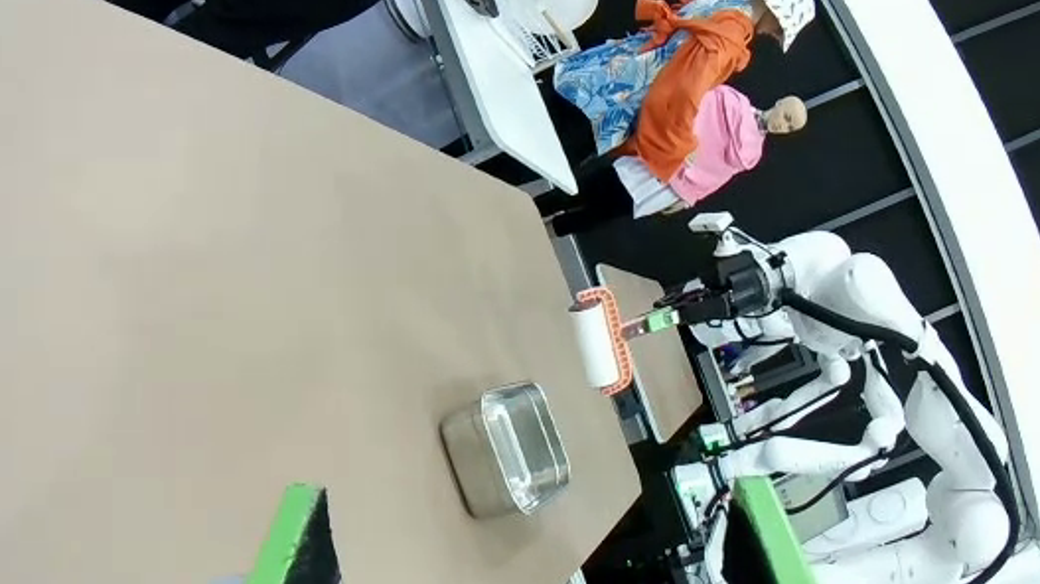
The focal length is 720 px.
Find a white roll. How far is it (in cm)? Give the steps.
Position in the image: (591, 326)
Edge pixels: (586, 309), (606, 385)
Apparent size = √((606 − 586)² + (385 − 309)²) = 79 px
True size ≈ 9.7 cm
Distance = focal length × true size ÷ apparent size = 720 × 9.7 ÷ 79 = 88.4 cm
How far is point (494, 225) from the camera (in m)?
1.073
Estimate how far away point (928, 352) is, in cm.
84.1
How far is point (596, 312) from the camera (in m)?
0.860
